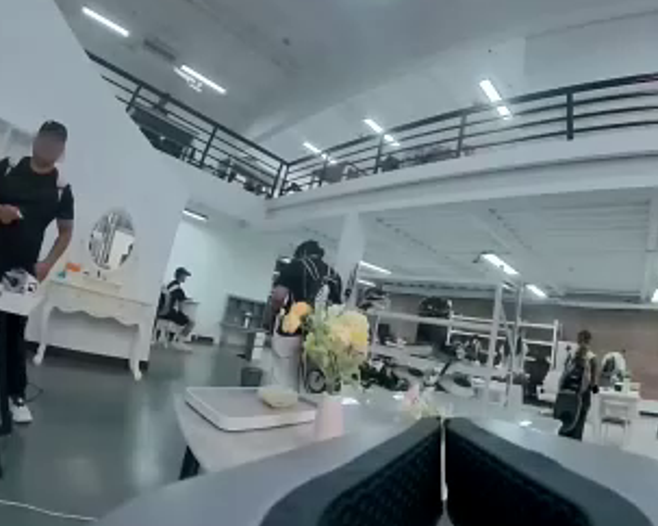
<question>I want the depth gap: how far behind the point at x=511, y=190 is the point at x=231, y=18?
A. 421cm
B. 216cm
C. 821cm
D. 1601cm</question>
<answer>B. 216cm</answer>
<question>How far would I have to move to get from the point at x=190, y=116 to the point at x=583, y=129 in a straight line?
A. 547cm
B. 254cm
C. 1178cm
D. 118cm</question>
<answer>A. 547cm</answer>
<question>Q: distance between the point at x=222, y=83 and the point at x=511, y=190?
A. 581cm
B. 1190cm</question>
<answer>A. 581cm</answer>
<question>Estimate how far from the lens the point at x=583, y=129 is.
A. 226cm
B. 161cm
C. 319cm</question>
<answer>A. 226cm</answer>
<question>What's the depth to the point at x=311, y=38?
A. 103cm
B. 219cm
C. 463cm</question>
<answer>C. 463cm</answer>
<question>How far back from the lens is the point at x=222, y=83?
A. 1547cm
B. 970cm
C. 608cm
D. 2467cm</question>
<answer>C. 608cm</answer>
